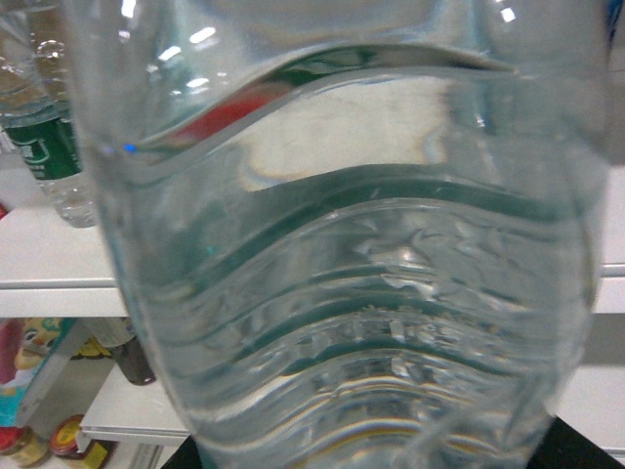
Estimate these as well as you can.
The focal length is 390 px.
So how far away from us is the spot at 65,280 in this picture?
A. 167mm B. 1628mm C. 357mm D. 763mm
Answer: C
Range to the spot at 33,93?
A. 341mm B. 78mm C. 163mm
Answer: A
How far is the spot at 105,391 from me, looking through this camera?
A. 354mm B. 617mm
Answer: B
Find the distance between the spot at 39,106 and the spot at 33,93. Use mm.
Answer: 12mm.
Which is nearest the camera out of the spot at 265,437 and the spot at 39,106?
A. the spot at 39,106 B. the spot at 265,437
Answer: B
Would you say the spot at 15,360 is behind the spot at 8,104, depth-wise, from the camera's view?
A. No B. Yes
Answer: B
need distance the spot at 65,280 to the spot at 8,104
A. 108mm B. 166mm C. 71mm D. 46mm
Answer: B
